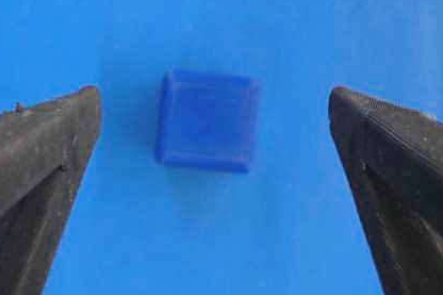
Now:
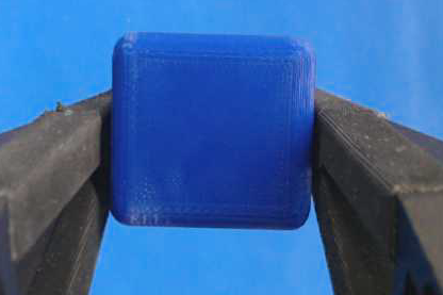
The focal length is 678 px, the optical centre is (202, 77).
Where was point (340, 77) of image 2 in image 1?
hidden
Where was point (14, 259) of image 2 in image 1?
on the gripper
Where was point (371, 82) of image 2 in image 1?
hidden
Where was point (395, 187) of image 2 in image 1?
on the gripper
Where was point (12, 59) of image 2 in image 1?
out of view
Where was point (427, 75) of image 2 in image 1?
out of view
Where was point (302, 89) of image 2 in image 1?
moved
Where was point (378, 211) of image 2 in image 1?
on the gripper
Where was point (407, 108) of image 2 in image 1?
hidden
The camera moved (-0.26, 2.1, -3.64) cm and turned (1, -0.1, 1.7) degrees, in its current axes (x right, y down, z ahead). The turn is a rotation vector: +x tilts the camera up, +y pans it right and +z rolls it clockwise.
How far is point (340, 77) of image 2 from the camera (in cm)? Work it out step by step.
Match in image 1: hidden, so can't triangulate
Depth by eye ≈ 34.2 cm
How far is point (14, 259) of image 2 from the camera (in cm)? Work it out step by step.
Match in image 1: it moves with the camera, so can't triangulate
Depth by eye ≈ 9.3 cm
